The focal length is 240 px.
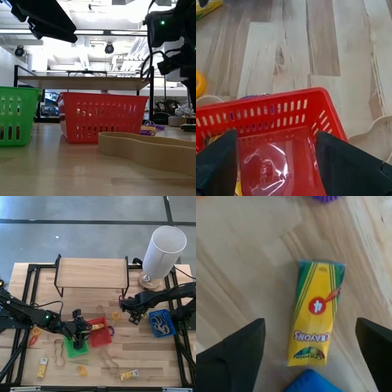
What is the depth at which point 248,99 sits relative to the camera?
0.771ft

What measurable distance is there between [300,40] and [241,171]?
213mm

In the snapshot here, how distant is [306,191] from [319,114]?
3.06 inches

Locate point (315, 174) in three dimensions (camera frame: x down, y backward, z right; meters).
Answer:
(0.079, -0.255, 0.021)

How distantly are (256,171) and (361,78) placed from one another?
184 mm

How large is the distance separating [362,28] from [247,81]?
198mm

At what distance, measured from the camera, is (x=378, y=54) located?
36.2cm

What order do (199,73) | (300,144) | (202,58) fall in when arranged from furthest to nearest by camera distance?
(202,58)
(199,73)
(300,144)

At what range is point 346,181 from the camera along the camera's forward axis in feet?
0.270

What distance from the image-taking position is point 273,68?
0.333 meters

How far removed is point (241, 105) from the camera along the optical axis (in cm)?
23.4

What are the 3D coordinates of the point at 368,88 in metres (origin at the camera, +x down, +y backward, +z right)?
(-0.012, -0.327, 0.092)

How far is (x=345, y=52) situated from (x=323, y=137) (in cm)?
27.5

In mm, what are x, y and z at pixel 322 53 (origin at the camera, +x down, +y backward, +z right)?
(-63, -355, 39)

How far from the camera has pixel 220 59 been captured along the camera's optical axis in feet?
1.095

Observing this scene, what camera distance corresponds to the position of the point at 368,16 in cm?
40.8

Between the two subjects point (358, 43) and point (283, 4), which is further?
point (283, 4)

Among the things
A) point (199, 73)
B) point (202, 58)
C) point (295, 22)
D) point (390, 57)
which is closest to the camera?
point (199, 73)

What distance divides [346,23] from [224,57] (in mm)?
196

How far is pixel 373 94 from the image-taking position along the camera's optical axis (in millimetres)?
322

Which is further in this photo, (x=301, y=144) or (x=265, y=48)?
(x=265, y=48)

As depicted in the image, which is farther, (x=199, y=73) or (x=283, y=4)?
(x=283, y=4)

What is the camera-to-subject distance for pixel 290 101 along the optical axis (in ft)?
0.817
